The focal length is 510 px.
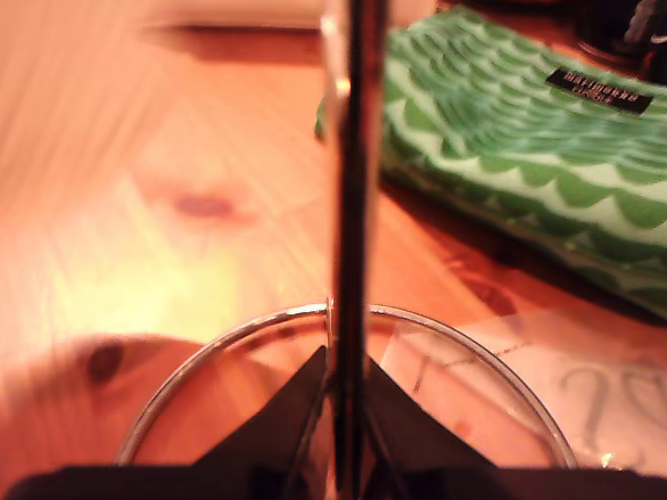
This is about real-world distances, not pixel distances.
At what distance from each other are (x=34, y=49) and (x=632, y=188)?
0.365m

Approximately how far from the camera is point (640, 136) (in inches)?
8.62

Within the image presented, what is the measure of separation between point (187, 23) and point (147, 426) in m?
0.291

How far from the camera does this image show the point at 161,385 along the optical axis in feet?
0.571

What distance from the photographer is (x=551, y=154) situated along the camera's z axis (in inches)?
7.65

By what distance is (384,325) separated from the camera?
0.629ft

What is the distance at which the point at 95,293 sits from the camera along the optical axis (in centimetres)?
20.2

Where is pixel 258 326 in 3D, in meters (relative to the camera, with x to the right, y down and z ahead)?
(-0.028, 0.028, 0.191)

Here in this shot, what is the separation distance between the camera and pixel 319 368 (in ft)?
0.378

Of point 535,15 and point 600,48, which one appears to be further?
point 535,15

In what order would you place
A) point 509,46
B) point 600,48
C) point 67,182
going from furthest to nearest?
point 600,48, point 509,46, point 67,182

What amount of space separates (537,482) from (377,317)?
13.9 centimetres

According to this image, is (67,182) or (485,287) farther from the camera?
(67,182)

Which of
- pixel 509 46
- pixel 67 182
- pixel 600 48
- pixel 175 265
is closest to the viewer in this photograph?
pixel 175 265

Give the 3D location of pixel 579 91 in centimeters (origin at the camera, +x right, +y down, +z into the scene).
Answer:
(13.2, -8.5, 27.9)

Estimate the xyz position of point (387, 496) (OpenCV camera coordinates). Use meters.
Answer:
(0.009, 0.040, 0.084)

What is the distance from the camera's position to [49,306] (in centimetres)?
19.7

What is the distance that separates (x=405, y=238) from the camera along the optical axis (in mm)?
225

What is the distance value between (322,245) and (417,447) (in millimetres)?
144

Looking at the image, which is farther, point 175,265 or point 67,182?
point 67,182

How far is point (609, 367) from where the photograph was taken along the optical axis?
18.0 cm

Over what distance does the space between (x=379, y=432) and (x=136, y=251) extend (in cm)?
16.2

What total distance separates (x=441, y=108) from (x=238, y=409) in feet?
0.477
